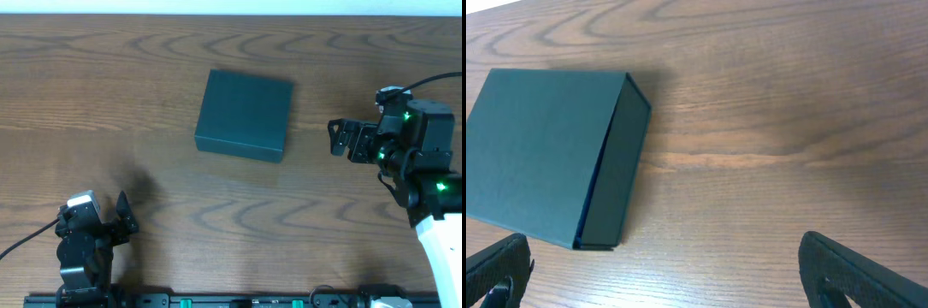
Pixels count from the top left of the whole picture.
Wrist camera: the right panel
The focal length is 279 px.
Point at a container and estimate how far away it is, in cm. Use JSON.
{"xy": [530, 149], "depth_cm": 28.8}
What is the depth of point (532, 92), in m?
0.316
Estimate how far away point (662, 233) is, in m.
0.312
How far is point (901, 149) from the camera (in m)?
0.271
